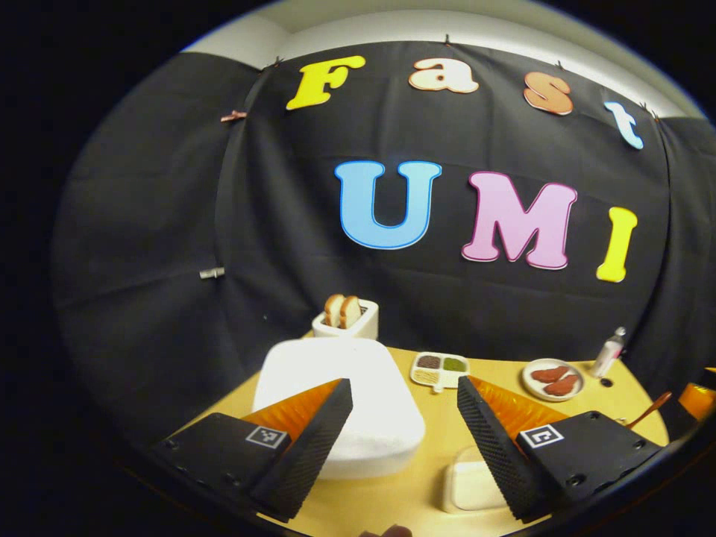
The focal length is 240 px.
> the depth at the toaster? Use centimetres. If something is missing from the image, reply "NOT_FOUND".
62.6 cm
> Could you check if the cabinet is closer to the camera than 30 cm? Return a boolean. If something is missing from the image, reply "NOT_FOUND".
NOT_FOUND
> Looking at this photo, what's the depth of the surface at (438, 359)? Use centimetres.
62.7 cm
